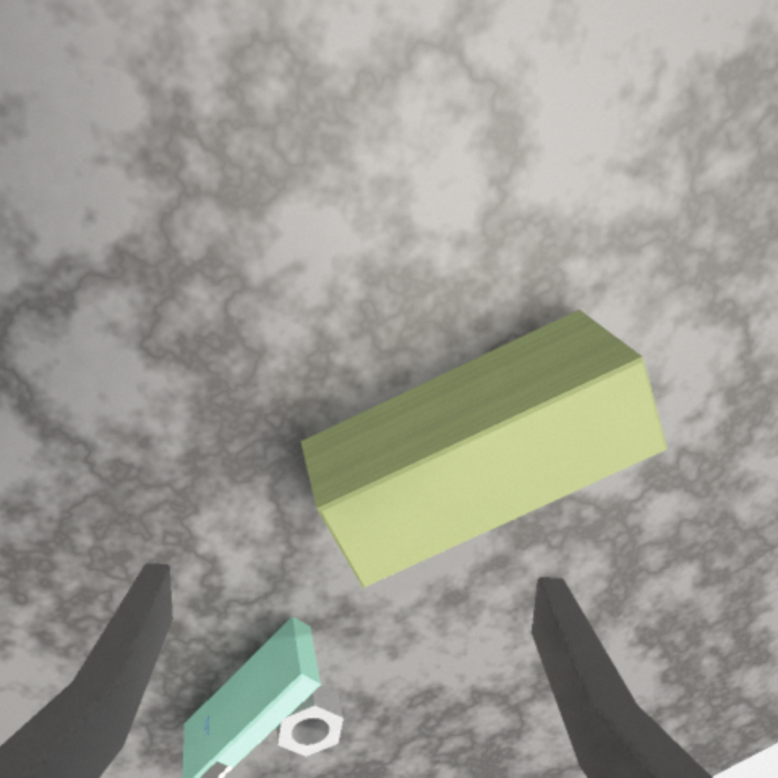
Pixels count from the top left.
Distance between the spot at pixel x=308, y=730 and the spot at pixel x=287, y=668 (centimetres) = 4.4
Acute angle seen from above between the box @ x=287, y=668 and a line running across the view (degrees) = 46
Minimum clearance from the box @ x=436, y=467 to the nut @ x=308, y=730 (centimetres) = 6.4
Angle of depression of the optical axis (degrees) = 61
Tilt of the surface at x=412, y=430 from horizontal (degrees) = 90
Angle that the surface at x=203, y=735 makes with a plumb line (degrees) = 0
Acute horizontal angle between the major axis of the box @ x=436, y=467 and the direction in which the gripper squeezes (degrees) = 25
